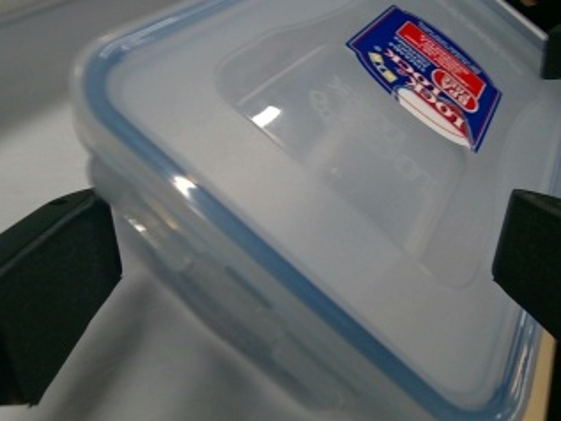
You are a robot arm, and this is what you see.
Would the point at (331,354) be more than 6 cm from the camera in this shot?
Yep.
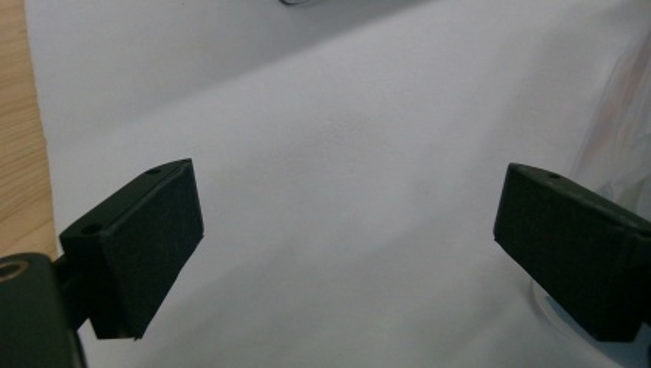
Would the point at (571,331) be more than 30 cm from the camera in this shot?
Nope.
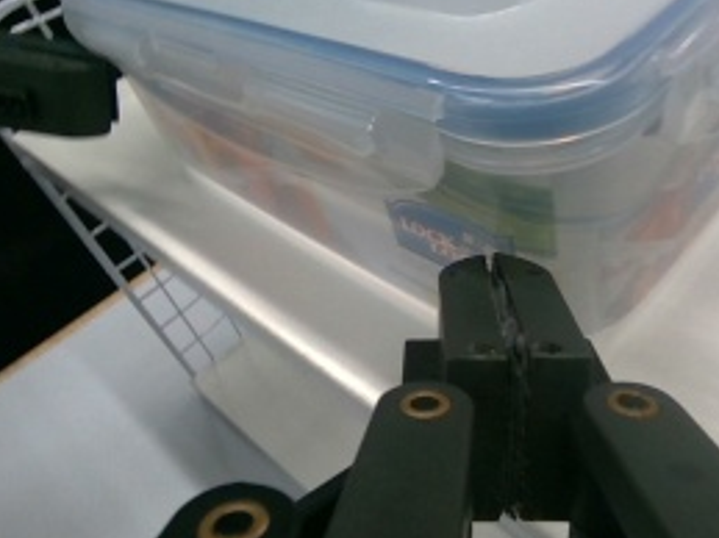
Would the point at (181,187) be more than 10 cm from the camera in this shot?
Yep.
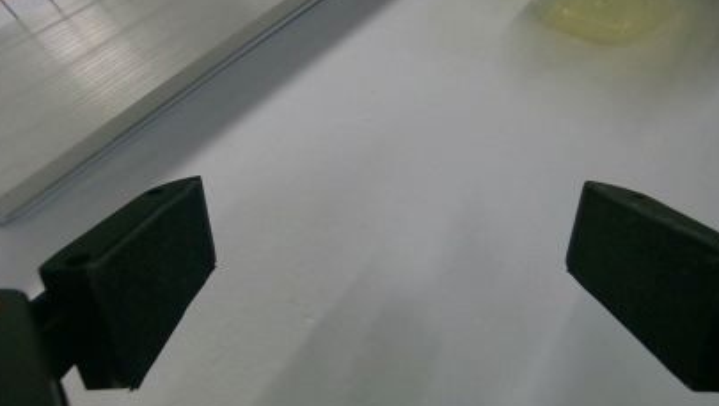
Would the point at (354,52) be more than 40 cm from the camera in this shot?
Nope.
